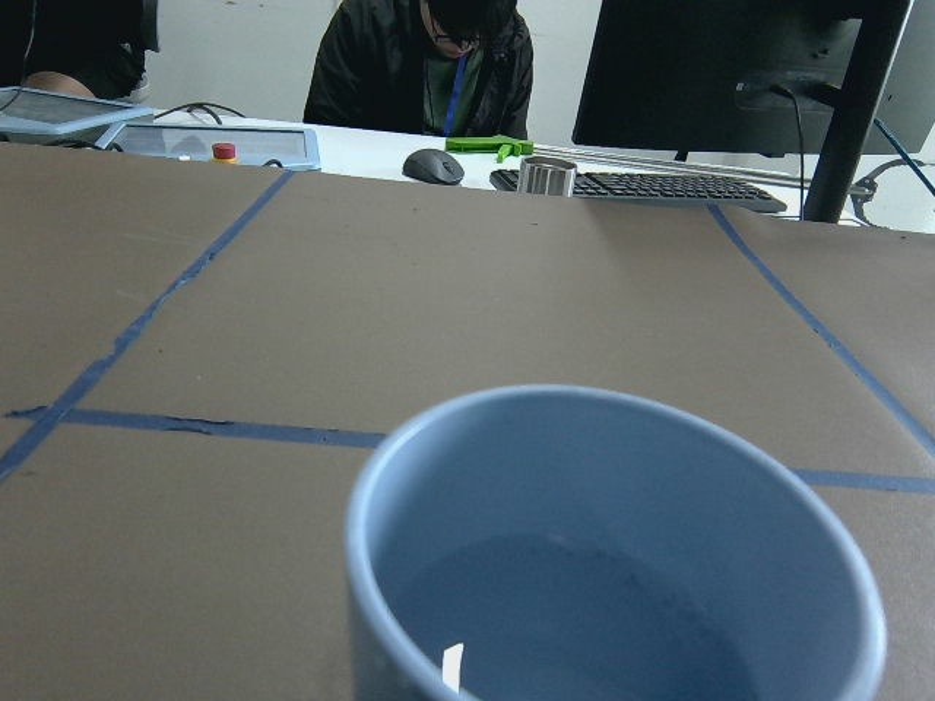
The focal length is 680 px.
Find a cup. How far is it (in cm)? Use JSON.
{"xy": [602, 546], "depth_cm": 14.7}
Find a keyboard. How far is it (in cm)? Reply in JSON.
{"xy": [653, 189], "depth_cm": 102.9}
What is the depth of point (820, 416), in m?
0.345
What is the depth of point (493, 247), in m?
0.514
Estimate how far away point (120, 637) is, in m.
0.196
